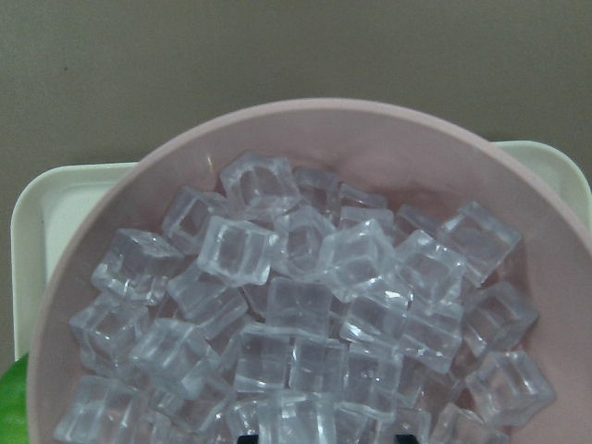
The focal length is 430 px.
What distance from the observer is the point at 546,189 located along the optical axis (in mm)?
133

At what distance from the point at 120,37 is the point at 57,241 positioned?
124 millimetres

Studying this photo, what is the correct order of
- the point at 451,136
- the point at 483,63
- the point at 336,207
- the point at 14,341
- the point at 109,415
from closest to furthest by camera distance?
1. the point at 451,136
2. the point at 109,415
3. the point at 336,207
4. the point at 483,63
5. the point at 14,341

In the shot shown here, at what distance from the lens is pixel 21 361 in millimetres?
216

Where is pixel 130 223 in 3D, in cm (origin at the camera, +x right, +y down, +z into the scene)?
(-6.1, 0.0, 15.9)

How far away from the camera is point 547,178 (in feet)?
0.749

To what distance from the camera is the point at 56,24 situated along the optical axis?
0.828 feet

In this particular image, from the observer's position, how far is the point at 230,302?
0.169 meters

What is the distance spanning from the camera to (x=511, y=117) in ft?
0.762

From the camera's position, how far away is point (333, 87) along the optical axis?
24.0cm

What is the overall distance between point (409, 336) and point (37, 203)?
0.214 metres

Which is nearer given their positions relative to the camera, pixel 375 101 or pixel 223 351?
pixel 223 351

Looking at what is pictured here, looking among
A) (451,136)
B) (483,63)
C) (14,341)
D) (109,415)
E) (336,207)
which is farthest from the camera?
(14,341)

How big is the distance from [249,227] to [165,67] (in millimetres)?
133

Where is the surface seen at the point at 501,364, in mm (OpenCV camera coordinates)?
(83, 57, 174)

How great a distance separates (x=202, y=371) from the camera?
0.543ft

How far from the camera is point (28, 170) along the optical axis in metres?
0.253

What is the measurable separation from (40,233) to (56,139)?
56 millimetres

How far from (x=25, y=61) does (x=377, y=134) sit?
0.738 ft

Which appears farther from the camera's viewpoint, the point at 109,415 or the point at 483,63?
the point at 483,63

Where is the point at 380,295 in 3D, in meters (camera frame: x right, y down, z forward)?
(0.032, 0.027, 0.166)

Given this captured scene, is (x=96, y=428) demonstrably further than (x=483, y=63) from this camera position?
No

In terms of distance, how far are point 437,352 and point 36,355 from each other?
0.482 feet
